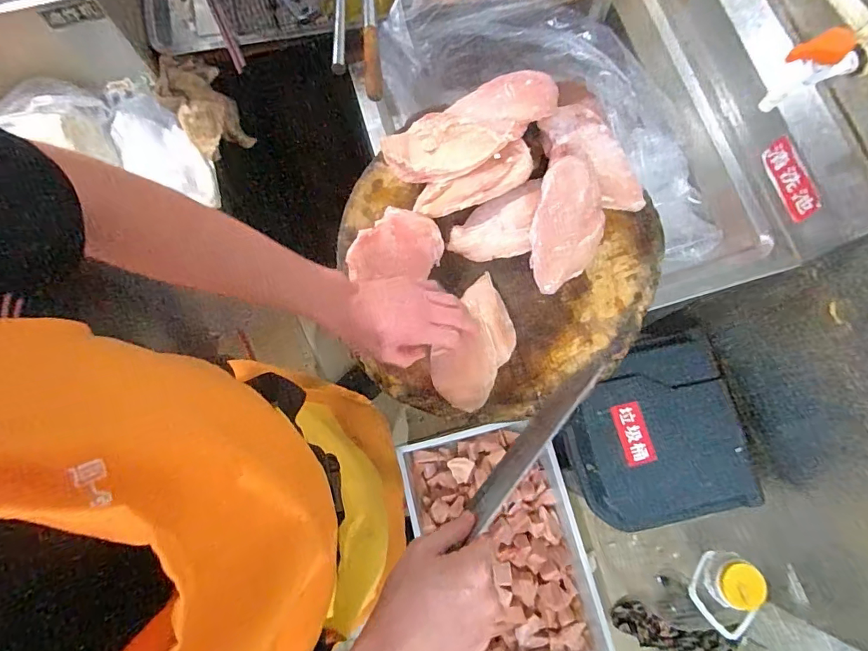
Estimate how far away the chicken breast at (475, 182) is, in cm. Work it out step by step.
Edge pixels: (414, 210), (530, 152)
True size ≈ 17.3 cm
Size in the image = sqrt((530 - 414)^2 + (210 - 152)^2) = 130 px
Focal length ≈ 470 px
Depth = focal length * true size / size in the image = 470 * 17.3 / 130 = 62.5 cm
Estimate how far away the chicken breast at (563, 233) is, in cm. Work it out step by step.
Edge pixels: (583, 159), (549, 294)
True size ≈ 17.9 cm
Size in the image = sqrt((583 - 549)^2 + (294 - 159)^2) = 139 px
Depth = focal length * true size / size in the image = 470 * 17.9 / 139 = 60.5 cm
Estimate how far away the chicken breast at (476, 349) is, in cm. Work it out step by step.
Edge pixels: (501, 296), (445, 400)
True size ≈ 14.5 cm
Size in the image = sqrt((501 - 445)^2 + (400 - 296)^2) = 118 px
Depth = focal length * true size / size in the image = 470 * 14.5 / 118 = 57.8 cm
